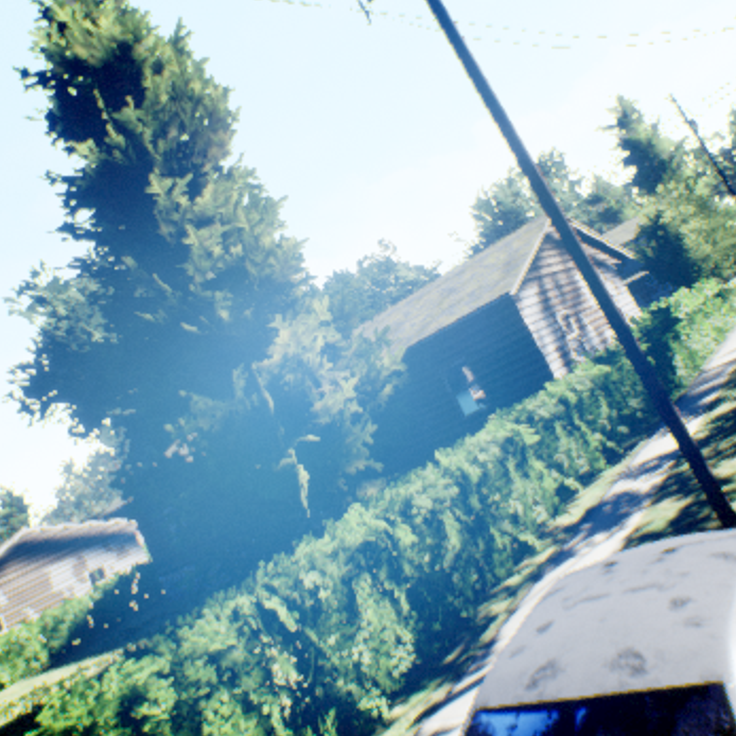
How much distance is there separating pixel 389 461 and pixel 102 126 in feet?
42.9

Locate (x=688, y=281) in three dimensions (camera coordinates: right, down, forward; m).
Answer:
(13.65, -3.92, 29.53)

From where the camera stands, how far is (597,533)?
10.9m

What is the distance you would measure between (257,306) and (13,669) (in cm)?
1996

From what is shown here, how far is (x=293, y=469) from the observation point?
16.4 m

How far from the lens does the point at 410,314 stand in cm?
2268

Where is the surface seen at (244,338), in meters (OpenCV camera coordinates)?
(-3.43, -0.91, 18.52)

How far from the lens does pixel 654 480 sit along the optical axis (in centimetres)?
1220

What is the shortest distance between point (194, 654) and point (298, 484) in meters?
10.9

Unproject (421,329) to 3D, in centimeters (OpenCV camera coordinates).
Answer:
(147, -122, 1974)

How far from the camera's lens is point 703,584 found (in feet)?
12.0

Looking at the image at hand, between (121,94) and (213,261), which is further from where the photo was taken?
(121,94)

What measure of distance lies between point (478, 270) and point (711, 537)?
18.0 metres

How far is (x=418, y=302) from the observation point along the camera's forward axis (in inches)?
931

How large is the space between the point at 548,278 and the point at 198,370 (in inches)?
429

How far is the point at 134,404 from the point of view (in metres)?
46.1

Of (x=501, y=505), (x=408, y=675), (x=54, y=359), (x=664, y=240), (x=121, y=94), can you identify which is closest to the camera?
(x=408, y=675)

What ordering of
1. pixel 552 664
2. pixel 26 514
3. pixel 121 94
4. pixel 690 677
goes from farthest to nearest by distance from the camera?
pixel 26 514 → pixel 121 94 → pixel 552 664 → pixel 690 677

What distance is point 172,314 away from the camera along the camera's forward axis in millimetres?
18164

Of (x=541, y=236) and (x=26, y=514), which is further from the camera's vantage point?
(x=26, y=514)

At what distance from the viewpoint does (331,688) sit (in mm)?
7641

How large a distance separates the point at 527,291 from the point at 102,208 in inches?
501

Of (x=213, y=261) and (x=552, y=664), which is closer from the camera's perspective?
(x=552, y=664)
